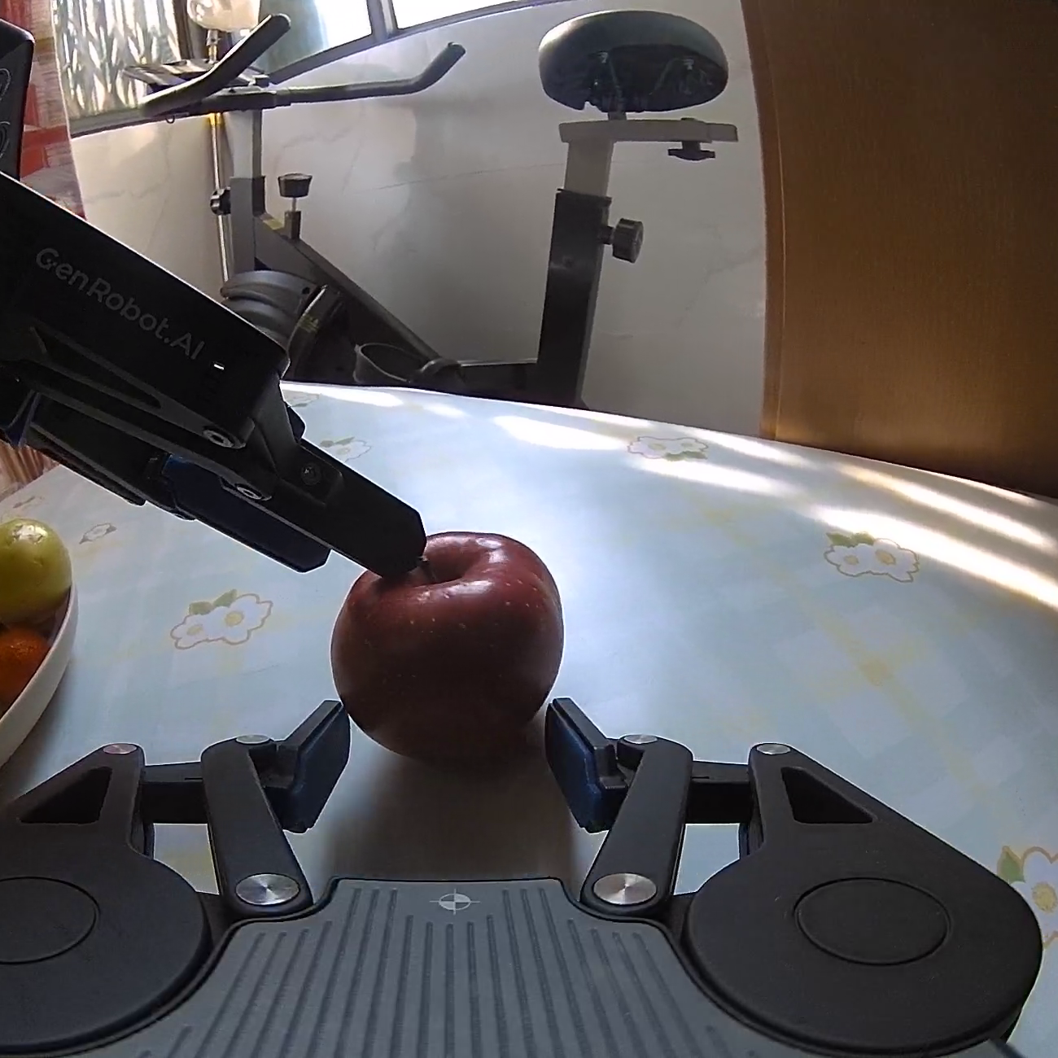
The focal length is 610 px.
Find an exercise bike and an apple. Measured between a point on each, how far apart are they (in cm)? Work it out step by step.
Exercise bike: pixel (622, 63), depth: about 42.6 cm
Apple: pixel (445, 655), depth: about 11.8 cm
Difference in the image plane: about 54.4 cm
Depth difference = 42.6 - 11.8 = 30.8 cm
Distance = sqrt(difference in the image plane^2 + depth difference^2) = sqrt(54.4^2 + 30.8^2) = 62.5 cm
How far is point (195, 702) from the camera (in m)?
0.20
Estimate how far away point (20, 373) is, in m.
0.09
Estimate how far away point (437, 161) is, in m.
0.92
